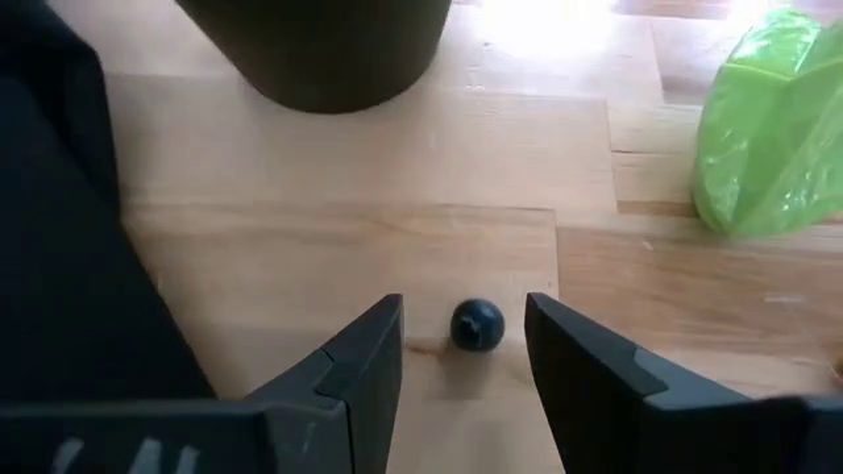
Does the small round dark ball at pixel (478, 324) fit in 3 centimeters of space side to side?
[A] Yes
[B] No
A
